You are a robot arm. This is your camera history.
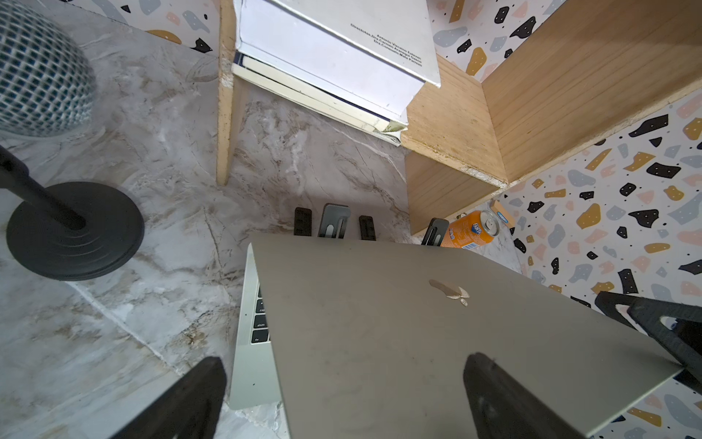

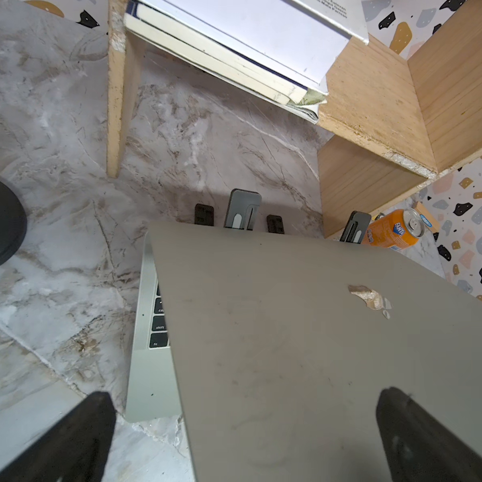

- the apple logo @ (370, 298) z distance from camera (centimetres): 21.7
